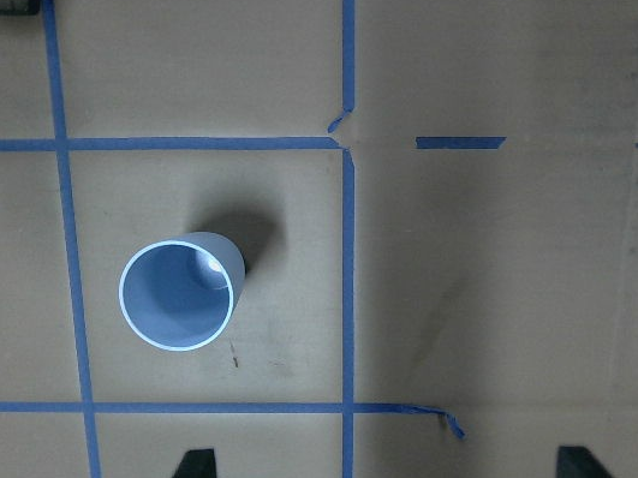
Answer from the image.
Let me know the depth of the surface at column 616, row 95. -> 44.3 cm
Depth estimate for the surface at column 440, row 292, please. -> 48.3 cm
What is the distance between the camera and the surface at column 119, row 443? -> 53.0 cm
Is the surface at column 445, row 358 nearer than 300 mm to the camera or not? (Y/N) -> N
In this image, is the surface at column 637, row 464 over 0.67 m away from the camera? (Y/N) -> N
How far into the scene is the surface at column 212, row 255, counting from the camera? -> 40.6 cm
